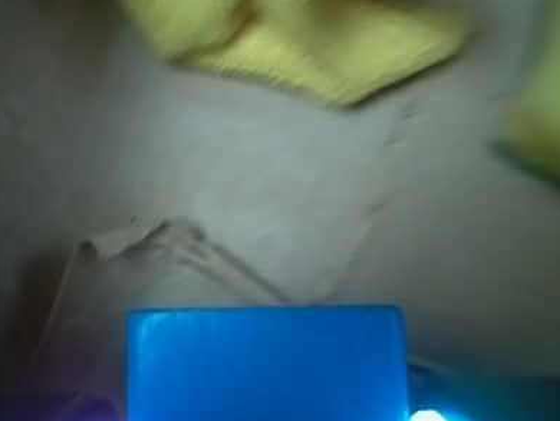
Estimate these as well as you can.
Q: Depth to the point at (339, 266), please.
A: 10.9 cm
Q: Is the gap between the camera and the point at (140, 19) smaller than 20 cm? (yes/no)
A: yes
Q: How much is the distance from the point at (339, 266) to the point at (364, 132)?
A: 3.1 cm
